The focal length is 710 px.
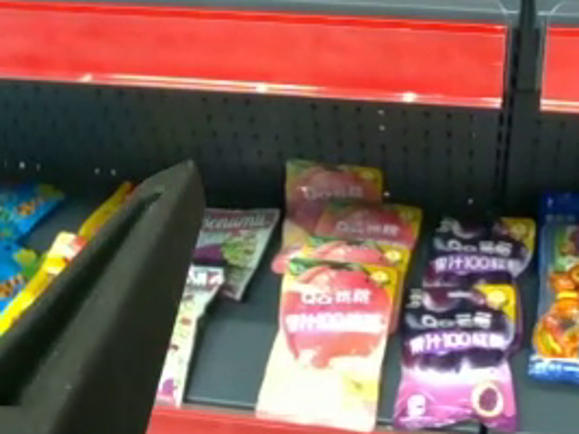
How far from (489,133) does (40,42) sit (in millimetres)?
457

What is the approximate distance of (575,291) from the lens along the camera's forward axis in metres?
0.65

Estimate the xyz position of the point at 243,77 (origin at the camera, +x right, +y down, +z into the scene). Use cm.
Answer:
(-2.2, -7.1, 37.8)

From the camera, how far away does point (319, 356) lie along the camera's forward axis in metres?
0.67

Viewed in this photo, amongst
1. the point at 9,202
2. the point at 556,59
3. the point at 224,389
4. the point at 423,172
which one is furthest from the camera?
the point at 9,202

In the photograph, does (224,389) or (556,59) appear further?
(224,389)

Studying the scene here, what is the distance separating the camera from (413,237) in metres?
0.75

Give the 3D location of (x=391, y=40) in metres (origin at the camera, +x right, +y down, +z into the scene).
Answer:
(0.050, -0.086, 0.349)

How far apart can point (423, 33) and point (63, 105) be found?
2.031ft

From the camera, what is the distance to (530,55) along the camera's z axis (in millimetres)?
340

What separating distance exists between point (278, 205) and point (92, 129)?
0.753 feet

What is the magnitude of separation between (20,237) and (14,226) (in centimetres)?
1.8

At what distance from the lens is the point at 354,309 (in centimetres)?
68.3

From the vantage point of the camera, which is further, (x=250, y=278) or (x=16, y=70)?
(x=250, y=278)

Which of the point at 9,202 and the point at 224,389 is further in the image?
the point at 9,202

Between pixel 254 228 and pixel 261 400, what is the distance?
209 millimetres

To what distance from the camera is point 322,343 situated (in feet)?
2.21

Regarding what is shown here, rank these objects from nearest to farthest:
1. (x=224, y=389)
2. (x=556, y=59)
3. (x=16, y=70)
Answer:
1. (x=556, y=59)
2. (x=16, y=70)
3. (x=224, y=389)

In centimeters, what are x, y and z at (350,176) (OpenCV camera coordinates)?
(6.9, -4.4, 79.7)

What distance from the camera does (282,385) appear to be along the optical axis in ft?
2.18

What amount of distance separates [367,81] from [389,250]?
39.1 cm

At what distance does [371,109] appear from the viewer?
0.75 metres

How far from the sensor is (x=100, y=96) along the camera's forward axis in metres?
0.85
